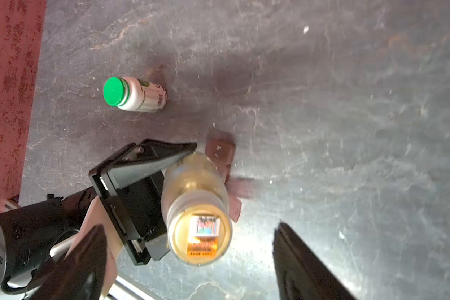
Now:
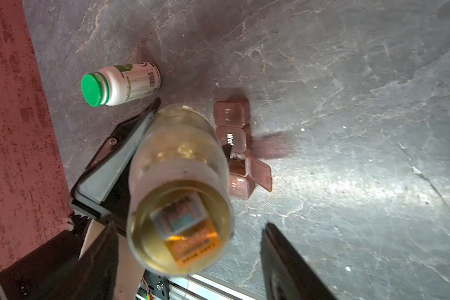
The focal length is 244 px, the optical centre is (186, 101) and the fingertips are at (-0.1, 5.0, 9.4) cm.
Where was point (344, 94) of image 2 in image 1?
[307, 165]
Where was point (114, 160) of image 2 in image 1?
[146, 166]
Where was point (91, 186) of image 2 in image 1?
[118, 174]
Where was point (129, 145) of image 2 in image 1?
[163, 162]
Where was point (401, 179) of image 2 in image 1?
[330, 240]
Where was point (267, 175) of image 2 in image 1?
[238, 208]
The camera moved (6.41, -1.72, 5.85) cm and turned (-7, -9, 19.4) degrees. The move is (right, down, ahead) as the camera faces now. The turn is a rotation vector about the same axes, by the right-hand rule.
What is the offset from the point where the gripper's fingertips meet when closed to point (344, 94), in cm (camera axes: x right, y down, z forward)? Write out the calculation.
In image 1: (307, 165)
Lens distortion: small, but non-square pixels can throw off triangulation
Depth by eye ≈ 23.4 cm
Right of the camera = (x - centre x) · depth / focal length = (344 - 186) · 23.4 / 244 = 15.2 cm
Down from the camera = (y - centre y) · depth / focal length = (94 - 101) · 23.4 / 244 = -0.7 cm
Offset = (right, down, depth) - fingertips = (15.2, -0.7, 23.4) - (-0.1, 5.0, 9.4) = (15.3, -5.7, 14.0) cm
Between the fingers? no
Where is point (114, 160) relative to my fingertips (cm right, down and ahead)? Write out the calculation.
In image 1: (146, 166)
Lens distortion: small
Corrected for the turn = (146, 166) rotated by (7, 9, -19.4) degrees = (203, 138)
Shift in x = 203 - 114 = 89 px
Pixels from centre = 203 - 186 = 17 px
Depth = (focal length · move right - pixels from centre · move ahead) / shift = (244 · 6.41 - 17 · 5.85) / 89 = (1564.04 - 99.45) / 89 = 1464.59 / 89 = 16.5 cm
Right of the camera ≈ -4.9 cm
Down from the camera ≈ 3.7 cm
Offset = (right, down, depth) - fingertips = (-4.9, 3.7, 16.5) - (-0.1, 5.0, 9.4) = (-4.8, -1.3, 7.1) cm
Between the fingers? no
